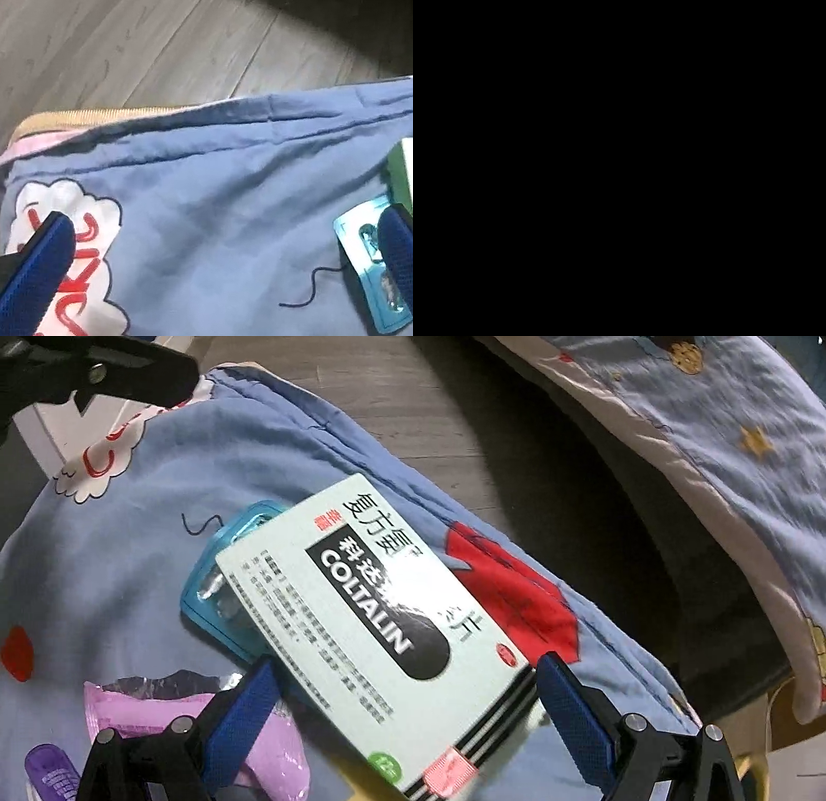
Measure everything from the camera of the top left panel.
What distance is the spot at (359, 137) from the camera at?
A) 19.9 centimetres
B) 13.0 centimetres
A

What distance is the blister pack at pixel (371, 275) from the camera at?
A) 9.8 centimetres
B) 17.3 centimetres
B

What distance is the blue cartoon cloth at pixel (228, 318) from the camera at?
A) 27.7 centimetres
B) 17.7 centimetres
B

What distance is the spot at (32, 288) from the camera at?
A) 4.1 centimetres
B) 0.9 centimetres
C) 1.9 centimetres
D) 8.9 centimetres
D

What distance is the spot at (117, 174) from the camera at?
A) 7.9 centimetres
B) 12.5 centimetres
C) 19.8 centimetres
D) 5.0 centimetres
C

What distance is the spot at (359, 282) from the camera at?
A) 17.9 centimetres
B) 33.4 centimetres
A

